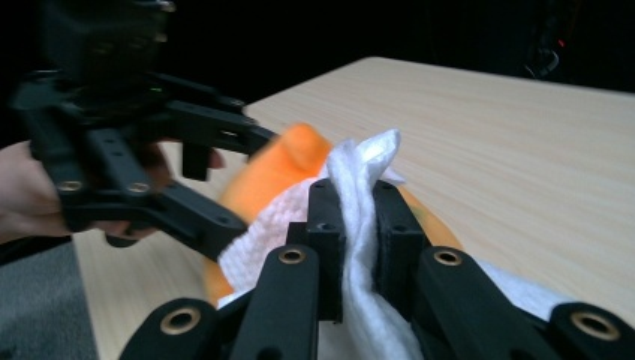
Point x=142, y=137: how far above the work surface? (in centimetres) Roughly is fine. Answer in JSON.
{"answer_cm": 13}

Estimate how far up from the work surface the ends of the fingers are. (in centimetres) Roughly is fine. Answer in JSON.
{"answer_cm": 13}

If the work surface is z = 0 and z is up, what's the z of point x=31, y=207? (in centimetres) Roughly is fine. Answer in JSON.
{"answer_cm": 11}

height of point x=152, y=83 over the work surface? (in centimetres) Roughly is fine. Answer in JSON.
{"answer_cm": 15}

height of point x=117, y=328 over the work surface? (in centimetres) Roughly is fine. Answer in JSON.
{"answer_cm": 0}

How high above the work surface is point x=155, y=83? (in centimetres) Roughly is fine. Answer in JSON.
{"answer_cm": 15}

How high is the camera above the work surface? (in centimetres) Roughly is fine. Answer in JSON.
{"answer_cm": 20}

